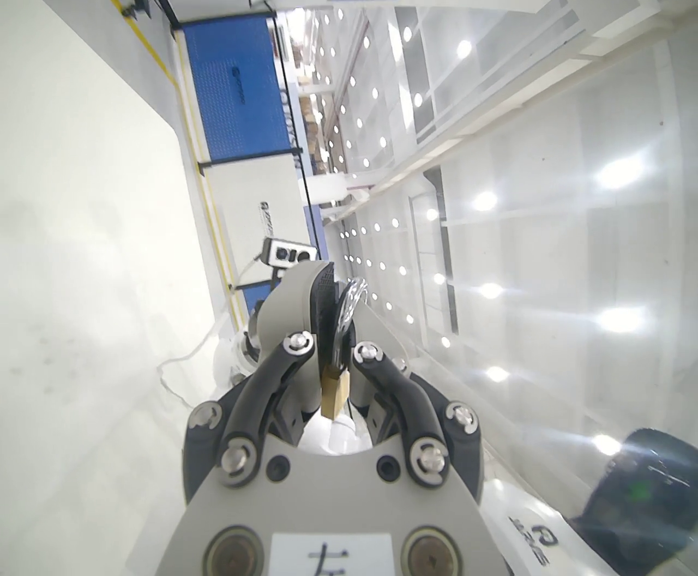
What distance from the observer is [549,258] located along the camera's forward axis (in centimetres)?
356.2

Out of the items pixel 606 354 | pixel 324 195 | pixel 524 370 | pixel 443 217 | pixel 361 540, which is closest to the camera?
pixel 361 540

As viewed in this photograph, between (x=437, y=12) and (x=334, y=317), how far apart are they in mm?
5921

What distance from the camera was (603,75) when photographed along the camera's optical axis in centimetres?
259.0

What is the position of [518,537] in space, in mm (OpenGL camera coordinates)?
(244, -338, -321)

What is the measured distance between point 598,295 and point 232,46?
200.55 inches

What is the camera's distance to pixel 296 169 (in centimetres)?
282.1

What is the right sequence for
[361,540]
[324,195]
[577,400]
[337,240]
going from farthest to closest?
[337,240]
[324,195]
[577,400]
[361,540]

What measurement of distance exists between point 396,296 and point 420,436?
7224 millimetres

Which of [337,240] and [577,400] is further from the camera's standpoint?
[337,240]

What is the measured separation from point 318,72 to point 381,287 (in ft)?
18.84

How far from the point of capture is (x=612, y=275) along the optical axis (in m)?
2.94

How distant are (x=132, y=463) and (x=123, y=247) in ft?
0.88

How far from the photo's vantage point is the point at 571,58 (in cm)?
258.3

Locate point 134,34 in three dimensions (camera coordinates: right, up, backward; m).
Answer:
(-1.413, 1.752, -1.595)

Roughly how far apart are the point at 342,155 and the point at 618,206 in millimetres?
5947

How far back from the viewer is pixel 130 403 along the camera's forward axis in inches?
11.81

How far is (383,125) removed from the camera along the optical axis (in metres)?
5.71

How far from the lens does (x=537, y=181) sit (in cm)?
348.7

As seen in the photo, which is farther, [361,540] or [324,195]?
[324,195]

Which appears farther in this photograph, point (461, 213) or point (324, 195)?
point (324, 195)

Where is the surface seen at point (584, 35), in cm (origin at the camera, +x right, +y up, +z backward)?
(264.4, 272.3, -238.3)

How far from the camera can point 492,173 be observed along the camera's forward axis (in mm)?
4035
